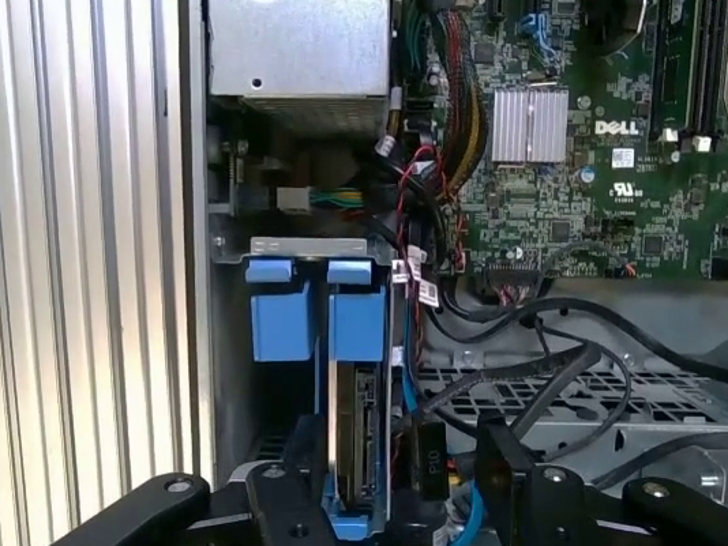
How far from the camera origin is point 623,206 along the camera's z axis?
332 millimetres

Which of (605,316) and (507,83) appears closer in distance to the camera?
(507,83)

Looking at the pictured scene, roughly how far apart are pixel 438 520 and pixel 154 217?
25.9 cm

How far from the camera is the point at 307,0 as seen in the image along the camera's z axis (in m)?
0.18

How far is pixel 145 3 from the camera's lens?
341 mm

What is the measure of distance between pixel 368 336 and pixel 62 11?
1.003ft

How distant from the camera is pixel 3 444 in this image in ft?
1.23

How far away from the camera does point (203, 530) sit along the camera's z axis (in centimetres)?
9.5

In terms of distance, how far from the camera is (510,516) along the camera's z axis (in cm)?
11.4

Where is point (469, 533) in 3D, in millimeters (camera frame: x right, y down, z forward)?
(42, 103, 212)

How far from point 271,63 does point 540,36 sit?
193 millimetres

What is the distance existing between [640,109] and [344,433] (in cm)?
26.0

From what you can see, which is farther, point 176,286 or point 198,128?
point 176,286

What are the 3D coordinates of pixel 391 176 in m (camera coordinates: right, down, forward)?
(0.014, -0.050, 0.280)

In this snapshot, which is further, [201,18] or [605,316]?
[605,316]

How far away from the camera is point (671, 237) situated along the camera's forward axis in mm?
335

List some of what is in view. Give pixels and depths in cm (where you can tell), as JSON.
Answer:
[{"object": "blue guides", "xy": [355, 326], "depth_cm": 20.5}, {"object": "black cables", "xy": [584, 354]}]

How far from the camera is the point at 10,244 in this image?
1.173 feet
